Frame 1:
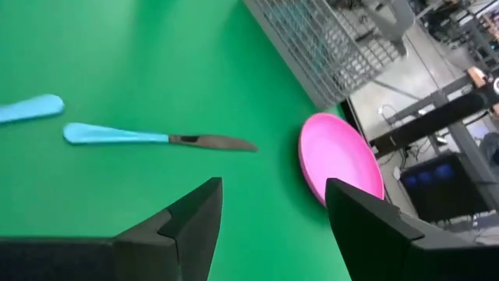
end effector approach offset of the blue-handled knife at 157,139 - 7.0 inches.
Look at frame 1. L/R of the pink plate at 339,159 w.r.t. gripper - Right.
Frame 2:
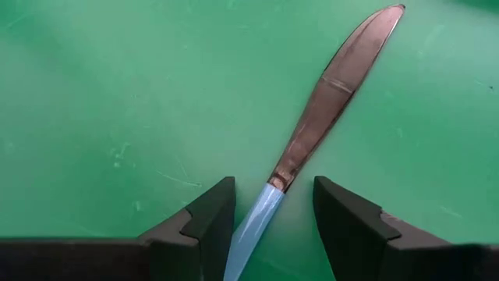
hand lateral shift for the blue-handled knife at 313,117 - 0.6 inches right.
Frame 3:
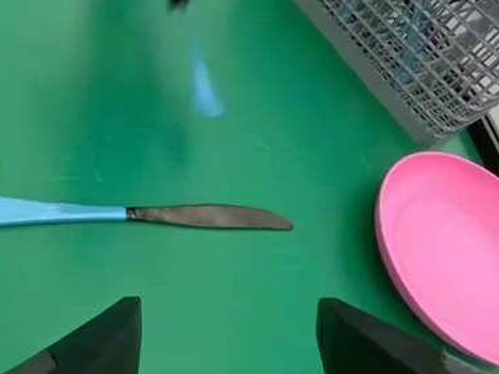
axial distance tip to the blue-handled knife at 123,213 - 7.3 inches.
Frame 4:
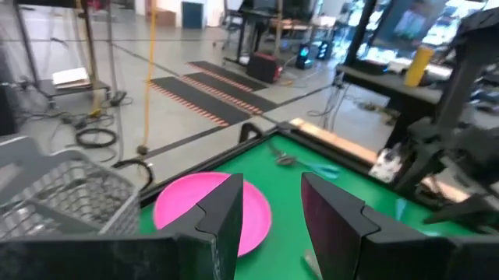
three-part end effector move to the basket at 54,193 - 9.1 inches left / 3.7 inches down / 5.7 inches forward.
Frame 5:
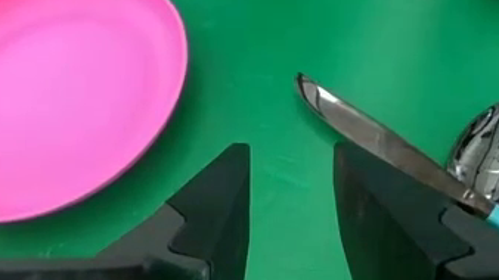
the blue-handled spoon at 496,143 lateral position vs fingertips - 4.5 inches right.
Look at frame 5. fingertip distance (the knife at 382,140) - 6.7 inches.
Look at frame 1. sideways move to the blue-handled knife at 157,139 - 4.7 inches left.
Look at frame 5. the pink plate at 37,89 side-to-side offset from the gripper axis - 6.2 inches left.
